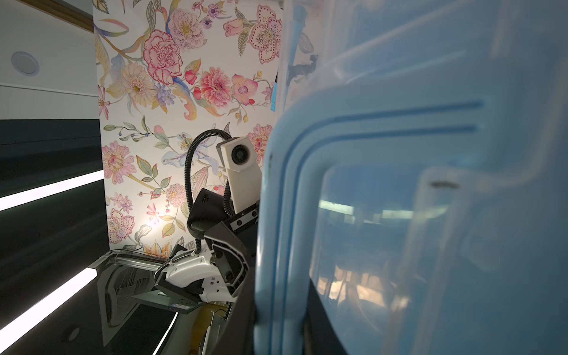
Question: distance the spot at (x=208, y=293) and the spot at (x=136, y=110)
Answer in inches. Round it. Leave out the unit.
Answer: 28

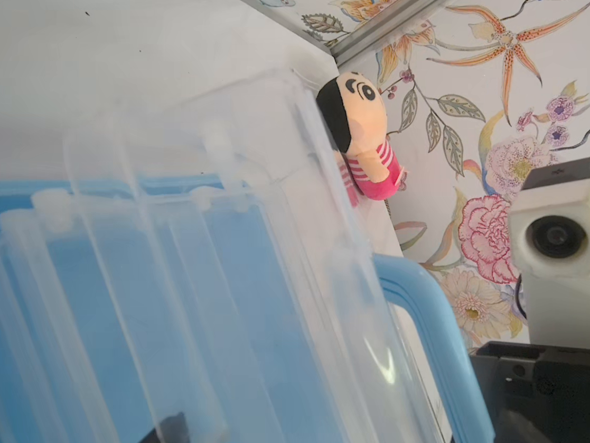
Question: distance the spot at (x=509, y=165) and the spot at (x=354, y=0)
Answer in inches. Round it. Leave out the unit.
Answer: 14

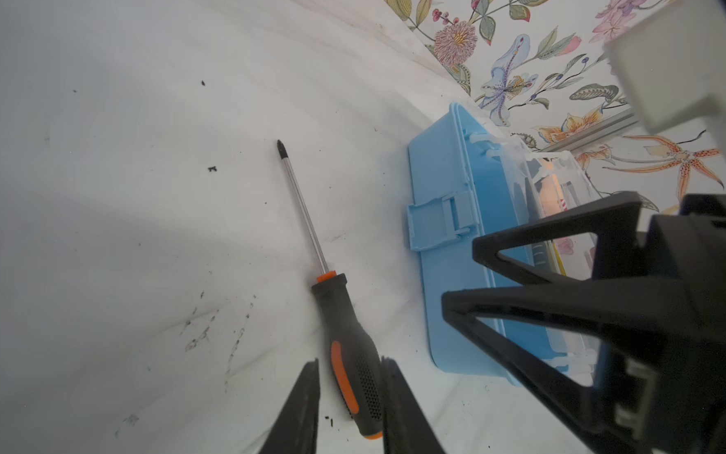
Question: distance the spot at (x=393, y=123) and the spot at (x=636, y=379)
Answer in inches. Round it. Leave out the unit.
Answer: 12

